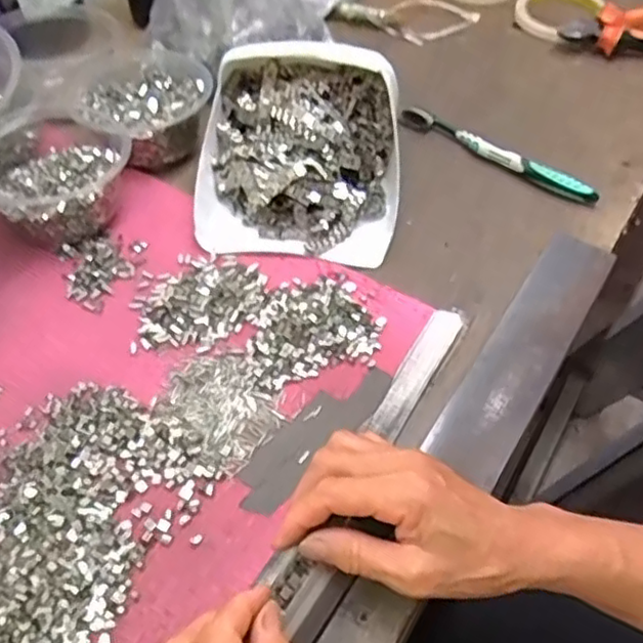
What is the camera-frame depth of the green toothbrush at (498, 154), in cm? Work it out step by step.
Edge pixels: (400, 113), (598, 200)
True span across the line of sight ≈ 18.5 cm
Apparent span = √((598 − 400)² + (200 − 113)²) = 216 px
Focal length ≈ 680 px
Distance from the camera = focal length × true span / apparent span = 680 × 18.5 / 216 = 58.2 cm
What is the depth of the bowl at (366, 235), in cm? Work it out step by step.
Edge pixels: (298, 41), (298, 256)
True span across the line of sight ≈ 16.7 cm
Apparent span = 256 − 41 = 215 px
Distance from the camera = focal length × true span / apparent span = 680 × 16.7 / 215 = 52.8 cm
